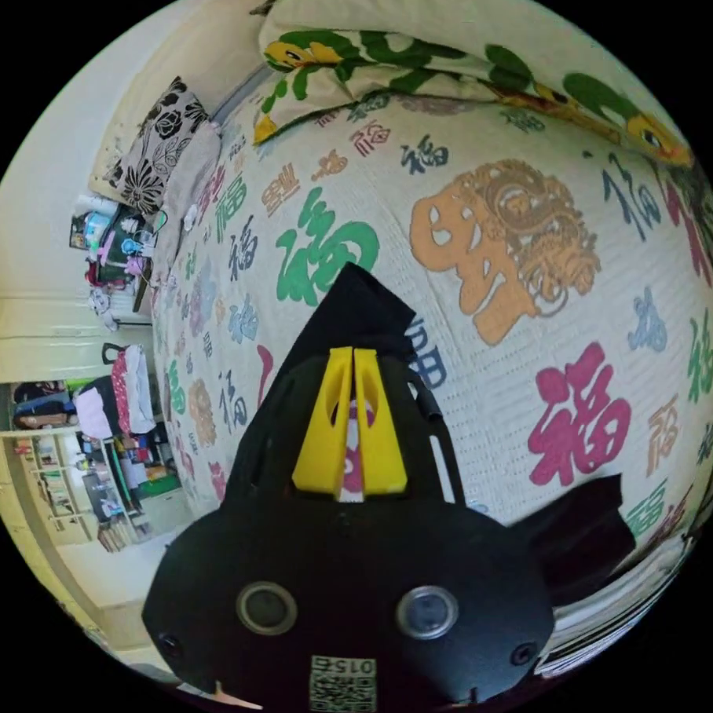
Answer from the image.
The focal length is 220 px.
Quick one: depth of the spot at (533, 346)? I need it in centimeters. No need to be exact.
around 14 cm
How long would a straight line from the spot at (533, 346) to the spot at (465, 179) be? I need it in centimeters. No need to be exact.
around 16 cm
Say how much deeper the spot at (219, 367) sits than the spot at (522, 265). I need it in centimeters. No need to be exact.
around 21 cm
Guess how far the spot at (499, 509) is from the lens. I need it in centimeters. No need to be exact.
around 15 cm
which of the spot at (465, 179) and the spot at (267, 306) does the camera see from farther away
the spot at (267, 306)
